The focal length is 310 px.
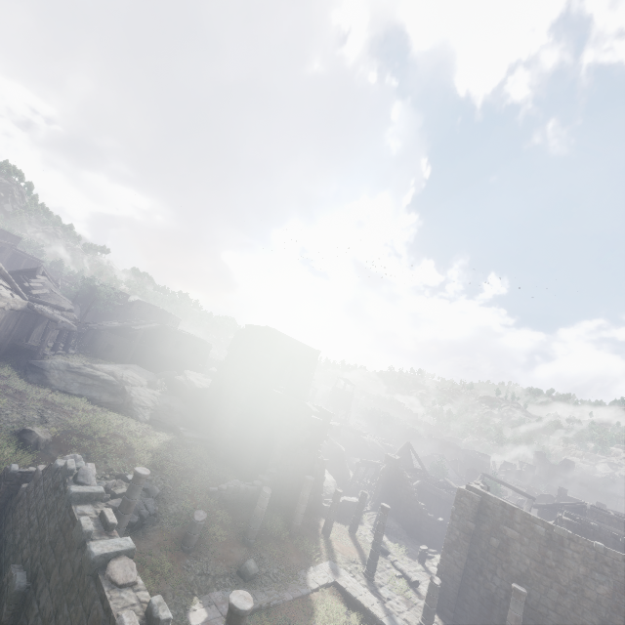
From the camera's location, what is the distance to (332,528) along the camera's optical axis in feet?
72.7

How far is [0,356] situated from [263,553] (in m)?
22.8

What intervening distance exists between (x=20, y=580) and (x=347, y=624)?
43.8ft

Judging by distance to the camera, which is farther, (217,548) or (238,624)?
(217,548)

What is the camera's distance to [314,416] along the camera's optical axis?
917 inches

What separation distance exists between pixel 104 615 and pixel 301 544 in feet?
51.0

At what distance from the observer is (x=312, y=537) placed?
19312 millimetres

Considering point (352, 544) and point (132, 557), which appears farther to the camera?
point (352, 544)

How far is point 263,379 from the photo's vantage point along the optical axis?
987 inches

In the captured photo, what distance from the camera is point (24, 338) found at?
24781 millimetres

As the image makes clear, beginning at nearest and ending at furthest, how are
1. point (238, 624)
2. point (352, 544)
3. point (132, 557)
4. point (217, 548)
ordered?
point (132, 557) < point (238, 624) < point (217, 548) < point (352, 544)

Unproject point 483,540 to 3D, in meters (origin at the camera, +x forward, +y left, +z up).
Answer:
(17.69, -9.70, -12.91)

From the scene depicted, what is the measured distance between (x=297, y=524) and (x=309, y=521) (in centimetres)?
328

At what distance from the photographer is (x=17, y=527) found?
937cm

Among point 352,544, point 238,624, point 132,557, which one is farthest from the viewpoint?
point 352,544

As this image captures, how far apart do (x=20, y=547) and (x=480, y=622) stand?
21.2 meters

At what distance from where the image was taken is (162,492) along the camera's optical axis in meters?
16.1

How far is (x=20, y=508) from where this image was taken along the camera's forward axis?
981cm

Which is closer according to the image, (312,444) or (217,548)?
(217,548)

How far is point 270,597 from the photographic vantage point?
43.7 feet

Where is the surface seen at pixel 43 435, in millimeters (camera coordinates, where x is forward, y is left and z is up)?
(15375, 13237, -6030)

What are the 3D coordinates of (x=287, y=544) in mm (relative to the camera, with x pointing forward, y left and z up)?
(17516, 1396, -13000)

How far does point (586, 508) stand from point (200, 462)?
48810mm
